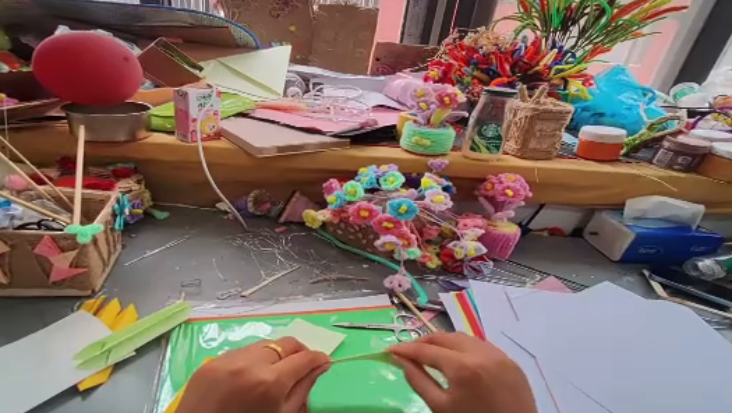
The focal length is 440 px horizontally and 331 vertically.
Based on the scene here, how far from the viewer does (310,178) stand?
572 millimetres

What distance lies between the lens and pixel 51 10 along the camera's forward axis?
75.1cm

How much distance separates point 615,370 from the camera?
1.333 feet

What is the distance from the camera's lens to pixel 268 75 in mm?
849

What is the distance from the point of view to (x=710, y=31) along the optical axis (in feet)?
3.556

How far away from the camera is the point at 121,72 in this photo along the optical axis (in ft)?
1.711

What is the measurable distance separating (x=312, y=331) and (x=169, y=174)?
0.359m

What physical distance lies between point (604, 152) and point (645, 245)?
0.592ft

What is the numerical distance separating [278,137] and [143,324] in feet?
1.058

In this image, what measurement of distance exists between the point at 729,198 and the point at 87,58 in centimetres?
87.8

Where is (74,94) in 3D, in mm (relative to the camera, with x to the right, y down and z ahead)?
(-358, -184, 527)

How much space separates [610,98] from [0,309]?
0.889 m

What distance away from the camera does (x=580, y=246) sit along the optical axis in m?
0.680

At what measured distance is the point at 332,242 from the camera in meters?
0.570

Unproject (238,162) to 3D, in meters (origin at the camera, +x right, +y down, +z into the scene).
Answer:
(-0.163, -0.075, 0.558)

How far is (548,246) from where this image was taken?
26.14 inches

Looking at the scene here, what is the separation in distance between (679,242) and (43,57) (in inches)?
33.78

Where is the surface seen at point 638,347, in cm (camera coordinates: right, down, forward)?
(26.0, 17.9, 43.9)
